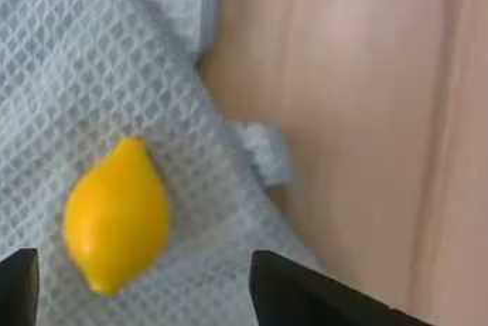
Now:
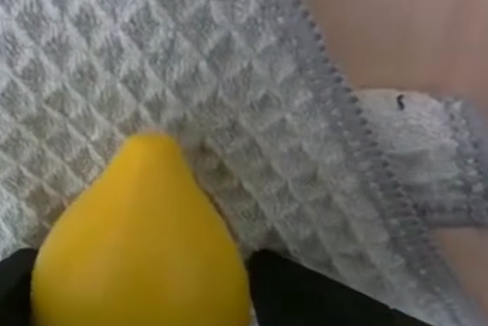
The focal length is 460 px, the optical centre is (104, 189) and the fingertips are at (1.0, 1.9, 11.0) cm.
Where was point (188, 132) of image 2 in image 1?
[152, 134]
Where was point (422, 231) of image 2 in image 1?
[261, 190]
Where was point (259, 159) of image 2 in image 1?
[185, 152]
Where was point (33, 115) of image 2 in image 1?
[82, 120]
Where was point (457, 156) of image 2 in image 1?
[270, 149]
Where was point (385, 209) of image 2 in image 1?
[241, 176]
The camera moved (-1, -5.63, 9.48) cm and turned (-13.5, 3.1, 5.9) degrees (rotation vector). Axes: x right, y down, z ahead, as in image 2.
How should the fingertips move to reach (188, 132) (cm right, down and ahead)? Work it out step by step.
Same point in image 1: (152, 134)
Lens distortion: small
Corrected for the turn = (152, 134) rotated by (13.5, -3.1, -5.9) degrees = (117, 16)
Shift in y = 16 - 132 = -116 px
Pixels from centre = 16 - 189 = -173 px
Depth = (focal length · move down - pixels from centre · move ahead) / shift = (460 · (-5.63) - (-173) · 9.48) / (-116) = (-2589.8 - (-1640.04)) / (-116) = -949.76 / (-116) = 8.2 cm
Right of the camera = (x - centre x) · depth / focal length = (188 - 104) · 8.2 / 460 = 1.5 cm
Down from the camera = (y - centre y) · depth / focal length = (132 - 189) · 8.2 / 460 = -1.0 cm
Offset = (right, down, depth) - fingertips = (1.5, -1.0, 8.2) - (1.0, 1.9, 11.0) = (0.5, -2.9, -2.8) cm
Between the fingers? no
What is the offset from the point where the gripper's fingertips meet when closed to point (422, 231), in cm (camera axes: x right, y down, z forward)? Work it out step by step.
Same point in image 1: (261, 190)
Lens distortion: small
Corrected for the turn = (261, 190) rotated by (13.5, -3.1, -5.9) degrees = (232, 65)
Shift in x = 232 - 422 = -190 px
Pixels from centre = 232 - 104 = 128 px
Depth = (focal length · move right - pixels from centre · move ahead) / shift = (460 · (-1) - 128 · 9.48) / (-190) = (-460 - 1213.44) / (-190) = -1673.44 / (-190) = 8.8 cm
Right of the camera = (x - centre x) · depth / focal length = (422 - 104) · 8.8 / 460 = 6.1 cm
Down from the camera = (y - centre y) · depth / focal length = (231 - 189) · 8.8 / 460 = 0.8 cm
Offset = (right, down, depth) - fingertips = (6.1, 0.8, 8.8) - (1.0, 1.9, 11.0) = (5.1, -1.1, -2.2) cm
Between the fingers? no
